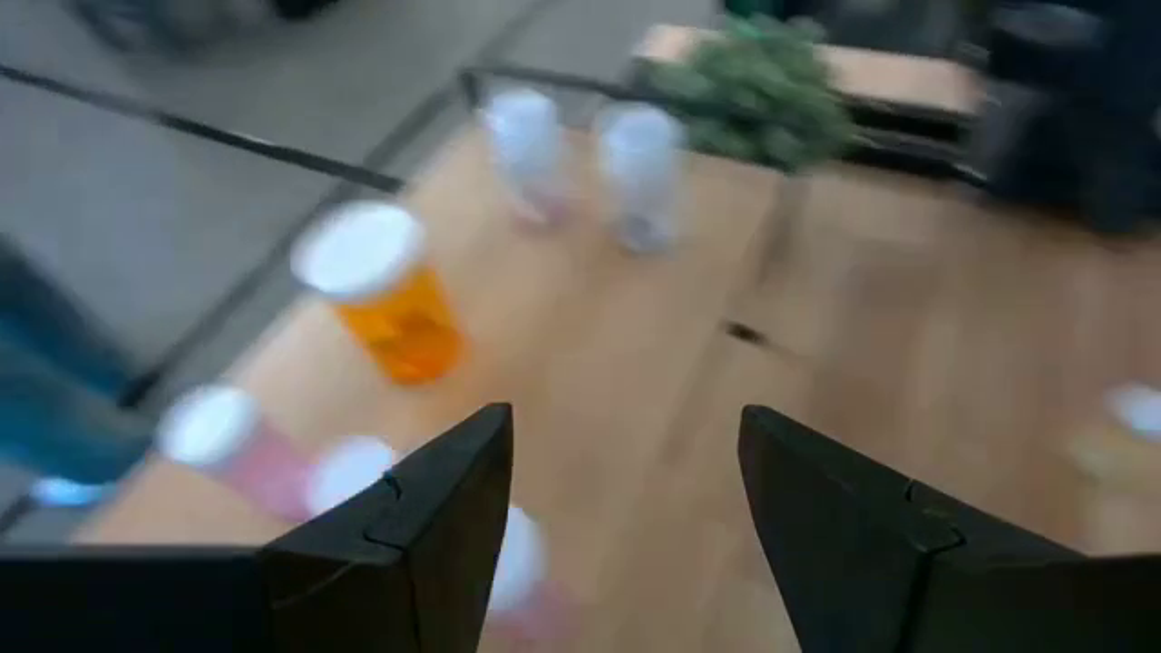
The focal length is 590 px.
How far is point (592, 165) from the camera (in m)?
0.327
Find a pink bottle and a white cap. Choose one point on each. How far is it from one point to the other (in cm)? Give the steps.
Pink bottle: at (220, 438), depth ≈ 18.1 cm
White cap: at (356, 254), depth ≈ 21.3 cm
Difference in the image plane ≈ 6.8 cm
Depth difference = 21.3 - 18.1 = 3.2 cm
Distance = √(difference in the image plane² + depth difference²) = √(6.8² + 3.2²) = 7.5 cm
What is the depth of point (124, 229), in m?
1.993
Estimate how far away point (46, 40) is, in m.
2.965
